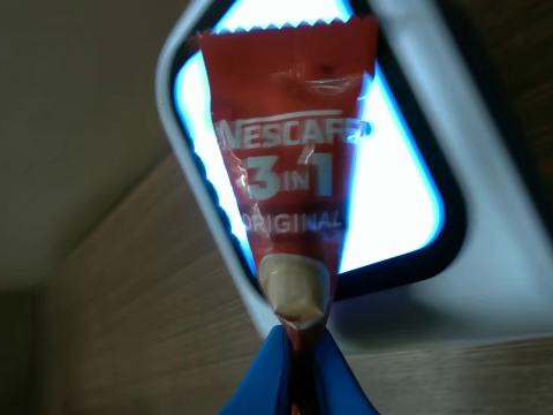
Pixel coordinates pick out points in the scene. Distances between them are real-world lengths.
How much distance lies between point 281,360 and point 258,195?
0.03m

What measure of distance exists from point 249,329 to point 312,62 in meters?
0.19

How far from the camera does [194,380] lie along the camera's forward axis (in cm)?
27.8

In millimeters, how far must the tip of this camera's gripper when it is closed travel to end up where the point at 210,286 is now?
183

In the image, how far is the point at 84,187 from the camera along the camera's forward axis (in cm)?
37.9

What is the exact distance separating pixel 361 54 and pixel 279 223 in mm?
37

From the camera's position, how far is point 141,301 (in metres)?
0.36

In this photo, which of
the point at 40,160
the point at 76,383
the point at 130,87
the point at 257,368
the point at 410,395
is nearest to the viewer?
the point at 257,368

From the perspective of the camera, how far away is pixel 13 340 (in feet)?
2.25

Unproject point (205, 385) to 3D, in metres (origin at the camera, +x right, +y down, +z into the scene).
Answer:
(-0.049, 0.125, 0.266)

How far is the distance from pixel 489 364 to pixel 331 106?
11.5 cm

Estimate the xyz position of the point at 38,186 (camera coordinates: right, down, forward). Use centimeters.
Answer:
(-21.9, -2.0, 35.9)

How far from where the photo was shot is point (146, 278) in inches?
13.81

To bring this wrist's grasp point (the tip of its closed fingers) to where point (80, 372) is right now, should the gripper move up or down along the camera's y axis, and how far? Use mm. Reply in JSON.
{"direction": "down", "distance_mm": 172}

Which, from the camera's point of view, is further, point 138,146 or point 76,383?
point 76,383

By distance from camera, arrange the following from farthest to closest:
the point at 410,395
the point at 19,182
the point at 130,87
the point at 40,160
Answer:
the point at 19,182 > the point at 40,160 > the point at 130,87 > the point at 410,395

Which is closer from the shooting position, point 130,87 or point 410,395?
point 410,395

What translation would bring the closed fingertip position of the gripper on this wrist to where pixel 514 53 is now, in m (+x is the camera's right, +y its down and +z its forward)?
(0.079, -0.090, 0.033)

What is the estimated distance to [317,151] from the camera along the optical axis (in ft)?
0.24

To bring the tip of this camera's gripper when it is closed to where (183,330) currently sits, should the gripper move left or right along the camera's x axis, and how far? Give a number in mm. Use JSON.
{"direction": "left", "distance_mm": 77}

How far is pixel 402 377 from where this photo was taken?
0.503 ft

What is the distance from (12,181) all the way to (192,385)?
239 millimetres

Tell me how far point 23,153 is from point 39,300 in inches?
18.61

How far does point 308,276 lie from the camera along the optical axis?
0.247 ft

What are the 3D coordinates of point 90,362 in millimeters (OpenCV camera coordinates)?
(-218, 183, 454)

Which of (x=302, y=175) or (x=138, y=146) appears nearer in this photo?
(x=302, y=175)

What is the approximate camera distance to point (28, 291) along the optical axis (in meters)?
0.72
